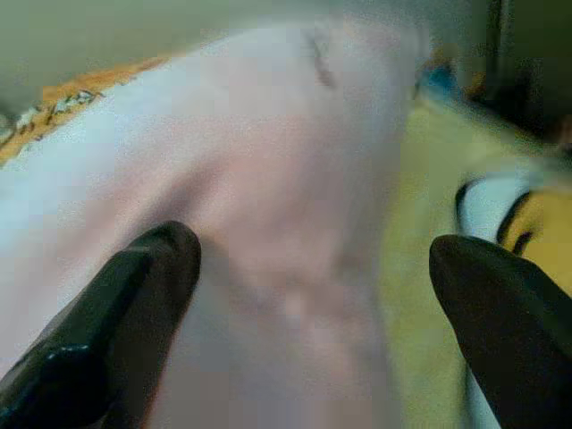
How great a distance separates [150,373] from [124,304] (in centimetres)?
1.8

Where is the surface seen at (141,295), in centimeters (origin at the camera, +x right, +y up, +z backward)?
(-2.8, -1.6, -7.0)

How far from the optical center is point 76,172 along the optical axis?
10.8 centimetres

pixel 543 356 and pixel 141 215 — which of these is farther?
pixel 141 215

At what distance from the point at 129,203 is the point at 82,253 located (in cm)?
1.8

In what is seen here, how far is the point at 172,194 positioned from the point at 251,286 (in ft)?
0.12

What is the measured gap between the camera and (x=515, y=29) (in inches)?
34.14

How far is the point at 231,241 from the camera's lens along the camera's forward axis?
0.360ft

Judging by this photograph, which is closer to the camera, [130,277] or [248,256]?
[130,277]

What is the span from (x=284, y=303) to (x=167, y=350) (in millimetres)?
42

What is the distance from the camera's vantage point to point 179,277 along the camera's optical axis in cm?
8.9

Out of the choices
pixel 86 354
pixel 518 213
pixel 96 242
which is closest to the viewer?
pixel 86 354

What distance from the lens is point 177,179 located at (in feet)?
0.36

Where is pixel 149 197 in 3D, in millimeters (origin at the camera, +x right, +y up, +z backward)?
(-40, 5, -105)

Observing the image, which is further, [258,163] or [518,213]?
[518,213]

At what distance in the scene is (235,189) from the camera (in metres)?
0.11

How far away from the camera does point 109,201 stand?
0.334 ft

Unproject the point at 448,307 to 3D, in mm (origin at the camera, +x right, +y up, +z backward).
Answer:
(43, -25, -94)

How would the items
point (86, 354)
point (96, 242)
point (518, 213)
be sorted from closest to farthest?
point (86, 354) → point (96, 242) → point (518, 213)

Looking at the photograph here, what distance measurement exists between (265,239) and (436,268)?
0.175 feet

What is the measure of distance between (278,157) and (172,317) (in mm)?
63

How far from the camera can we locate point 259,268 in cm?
11.6

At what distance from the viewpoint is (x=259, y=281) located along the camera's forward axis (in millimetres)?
115
